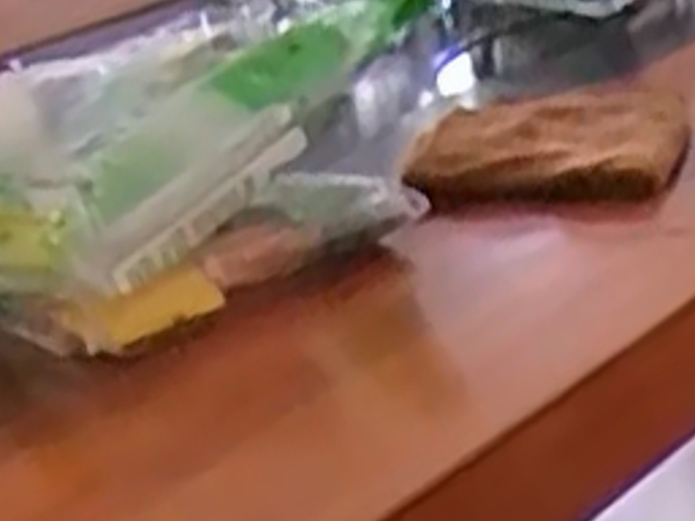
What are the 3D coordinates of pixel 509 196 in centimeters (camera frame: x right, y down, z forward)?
(7.7, -3.0, 78.9)

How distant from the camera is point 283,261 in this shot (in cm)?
73.6

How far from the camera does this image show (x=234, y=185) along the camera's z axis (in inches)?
27.94

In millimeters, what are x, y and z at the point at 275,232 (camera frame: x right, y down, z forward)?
(-32, -13, 737)

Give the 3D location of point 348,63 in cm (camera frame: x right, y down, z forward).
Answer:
(0.0, -9.1, 76.6)

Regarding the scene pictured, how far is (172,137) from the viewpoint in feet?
2.317

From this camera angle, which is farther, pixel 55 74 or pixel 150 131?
pixel 55 74

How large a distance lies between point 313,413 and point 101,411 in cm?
8.3

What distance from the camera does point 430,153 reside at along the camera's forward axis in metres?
0.823

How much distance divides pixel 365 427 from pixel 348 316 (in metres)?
0.099

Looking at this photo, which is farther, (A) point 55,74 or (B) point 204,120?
(A) point 55,74

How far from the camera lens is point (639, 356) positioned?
2.080 ft

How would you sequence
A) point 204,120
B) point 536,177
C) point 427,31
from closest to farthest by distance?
1. point 204,120
2. point 536,177
3. point 427,31

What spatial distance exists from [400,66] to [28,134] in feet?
1.509

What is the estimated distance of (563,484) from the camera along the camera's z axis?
62.1cm

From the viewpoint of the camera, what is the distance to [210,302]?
71.2 centimetres

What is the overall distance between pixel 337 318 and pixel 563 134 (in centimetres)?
17.5

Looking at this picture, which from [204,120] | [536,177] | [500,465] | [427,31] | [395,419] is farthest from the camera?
[427,31]

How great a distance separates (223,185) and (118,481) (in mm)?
156

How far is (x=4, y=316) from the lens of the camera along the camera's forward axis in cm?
74.3

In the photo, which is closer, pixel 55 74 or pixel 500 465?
pixel 500 465

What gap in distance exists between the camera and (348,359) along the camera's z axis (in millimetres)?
682
